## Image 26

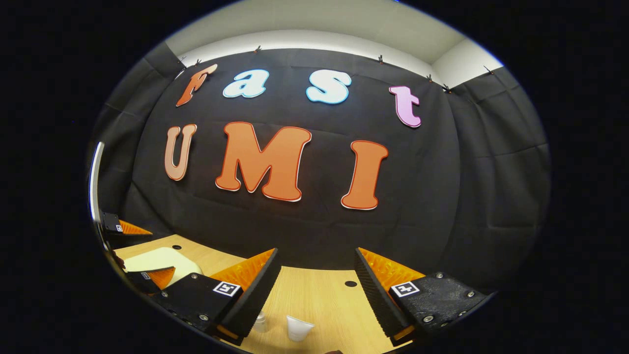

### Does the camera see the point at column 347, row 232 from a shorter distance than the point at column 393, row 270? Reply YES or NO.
NO

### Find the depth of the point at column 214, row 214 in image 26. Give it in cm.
~56.8 cm

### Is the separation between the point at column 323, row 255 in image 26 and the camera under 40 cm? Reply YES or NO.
NO

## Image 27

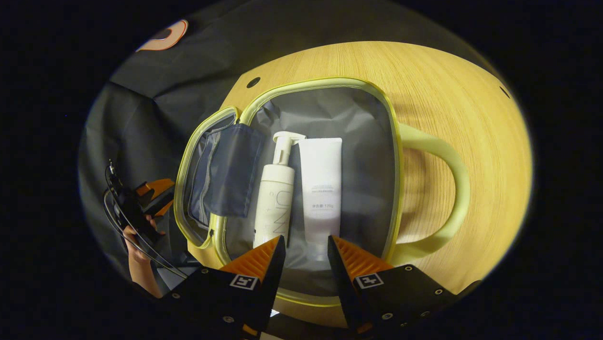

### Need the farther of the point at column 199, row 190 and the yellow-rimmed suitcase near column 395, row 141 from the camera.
The point at column 199, row 190

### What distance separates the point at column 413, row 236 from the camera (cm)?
~12.8 cm

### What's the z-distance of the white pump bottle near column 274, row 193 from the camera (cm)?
~16.4 cm

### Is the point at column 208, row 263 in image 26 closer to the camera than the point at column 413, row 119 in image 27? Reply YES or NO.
NO

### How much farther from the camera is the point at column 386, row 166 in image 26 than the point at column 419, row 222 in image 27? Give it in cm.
49.1 cm

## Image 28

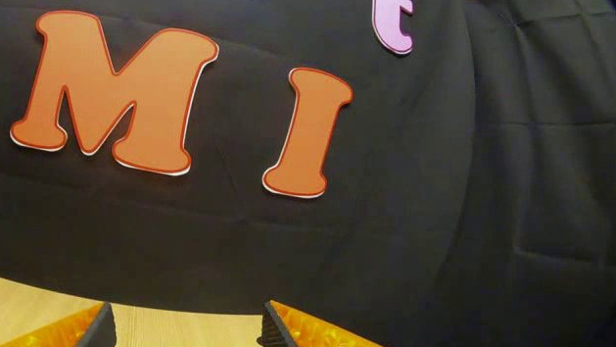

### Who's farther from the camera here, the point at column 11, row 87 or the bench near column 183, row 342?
The bench near column 183, row 342

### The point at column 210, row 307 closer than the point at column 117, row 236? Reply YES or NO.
NO

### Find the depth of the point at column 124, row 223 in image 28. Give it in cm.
~52.8 cm

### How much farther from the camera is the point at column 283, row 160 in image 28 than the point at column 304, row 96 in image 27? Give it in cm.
46.9 cm

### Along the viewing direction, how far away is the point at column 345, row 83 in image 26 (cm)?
~59.6 cm

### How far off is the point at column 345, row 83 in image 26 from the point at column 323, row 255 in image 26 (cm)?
~89.5 cm

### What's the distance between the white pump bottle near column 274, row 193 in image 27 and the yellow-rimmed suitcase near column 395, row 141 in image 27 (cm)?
~13.4 cm

